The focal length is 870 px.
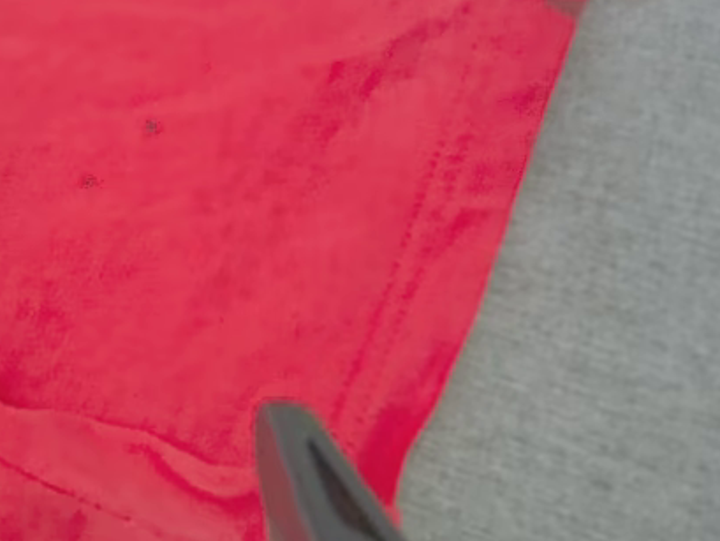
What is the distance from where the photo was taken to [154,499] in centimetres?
14.7

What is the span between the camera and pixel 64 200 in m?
0.177

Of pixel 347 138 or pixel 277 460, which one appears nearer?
pixel 277 460

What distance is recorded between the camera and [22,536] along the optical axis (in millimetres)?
140

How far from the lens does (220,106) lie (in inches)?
7.69

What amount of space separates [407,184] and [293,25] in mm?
49

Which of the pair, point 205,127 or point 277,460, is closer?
point 277,460

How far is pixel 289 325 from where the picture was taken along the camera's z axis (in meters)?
0.173

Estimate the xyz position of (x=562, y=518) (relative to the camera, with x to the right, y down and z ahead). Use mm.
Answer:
(35, 45, 170)

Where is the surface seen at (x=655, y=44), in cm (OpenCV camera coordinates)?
(6.4, -5.0, 23.4)

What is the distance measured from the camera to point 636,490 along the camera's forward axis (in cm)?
17.6

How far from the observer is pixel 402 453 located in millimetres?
162

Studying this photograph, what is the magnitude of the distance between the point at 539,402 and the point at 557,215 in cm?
4.3

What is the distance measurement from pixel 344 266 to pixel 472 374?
0.104 ft

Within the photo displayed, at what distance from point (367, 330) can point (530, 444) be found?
0.036 m

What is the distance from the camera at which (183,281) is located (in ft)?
0.569

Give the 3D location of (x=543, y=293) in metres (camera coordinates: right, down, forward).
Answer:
(0.034, 0.005, 0.192)

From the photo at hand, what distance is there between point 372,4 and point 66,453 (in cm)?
12.4

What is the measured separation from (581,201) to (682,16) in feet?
0.207

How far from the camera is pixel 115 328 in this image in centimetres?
16.5
